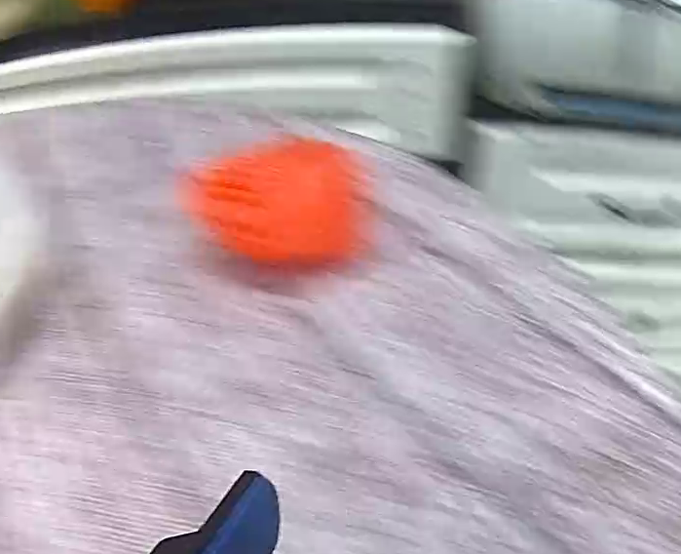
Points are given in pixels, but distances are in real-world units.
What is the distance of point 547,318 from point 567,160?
44.0cm

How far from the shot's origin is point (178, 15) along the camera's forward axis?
0.59 meters

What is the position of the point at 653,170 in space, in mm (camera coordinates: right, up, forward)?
(358, 131, 623)

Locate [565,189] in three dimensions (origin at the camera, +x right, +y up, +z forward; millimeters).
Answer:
(259, 105, 659)

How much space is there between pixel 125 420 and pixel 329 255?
0.406 ft

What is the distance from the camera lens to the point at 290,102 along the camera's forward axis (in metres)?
0.62

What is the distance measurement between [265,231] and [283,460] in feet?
0.35

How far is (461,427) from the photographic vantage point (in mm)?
213

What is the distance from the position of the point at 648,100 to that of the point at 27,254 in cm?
58.3

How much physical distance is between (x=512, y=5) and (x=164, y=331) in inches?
17.19

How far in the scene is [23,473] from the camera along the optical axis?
0.21 m

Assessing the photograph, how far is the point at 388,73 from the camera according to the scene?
592 millimetres

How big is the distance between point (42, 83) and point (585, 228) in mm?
690

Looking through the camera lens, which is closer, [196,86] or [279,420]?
[279,420]

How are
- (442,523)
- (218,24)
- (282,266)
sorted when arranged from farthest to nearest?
(218,24), (282,266), (442,523)

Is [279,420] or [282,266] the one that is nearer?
[279,420]

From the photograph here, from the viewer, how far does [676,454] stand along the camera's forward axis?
0.627 ft

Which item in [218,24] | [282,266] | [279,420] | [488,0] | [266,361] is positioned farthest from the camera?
[218,24]

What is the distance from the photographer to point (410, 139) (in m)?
0.64

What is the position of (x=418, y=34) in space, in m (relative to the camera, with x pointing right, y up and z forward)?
(0.068, 0.243, 0.564)

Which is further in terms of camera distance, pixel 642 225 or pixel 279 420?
pixel 642 225

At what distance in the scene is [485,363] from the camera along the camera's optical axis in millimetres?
235

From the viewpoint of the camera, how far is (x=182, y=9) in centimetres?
58.6
